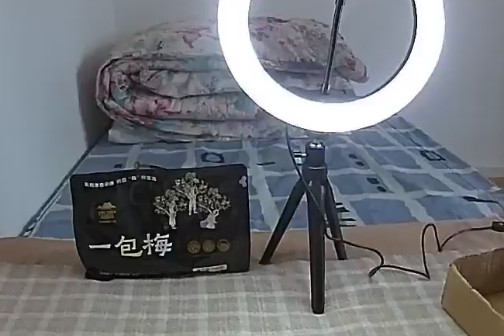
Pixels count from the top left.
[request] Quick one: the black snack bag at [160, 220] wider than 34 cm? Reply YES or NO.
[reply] NO
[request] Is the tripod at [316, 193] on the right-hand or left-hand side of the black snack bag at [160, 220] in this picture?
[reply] right
